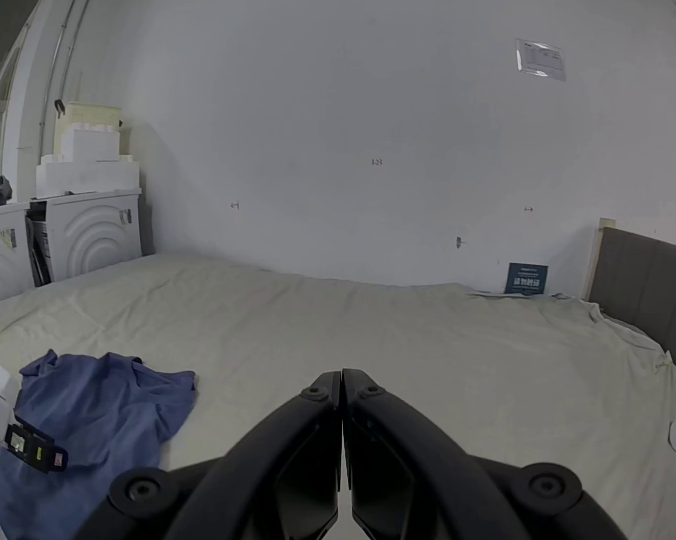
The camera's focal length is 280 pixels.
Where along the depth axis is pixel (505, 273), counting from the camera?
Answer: Somewhere near 39.1 inches.
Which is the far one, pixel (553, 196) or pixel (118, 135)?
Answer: I'd go with pixel (118, 135).
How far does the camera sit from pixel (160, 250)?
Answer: About 57.1 inches.
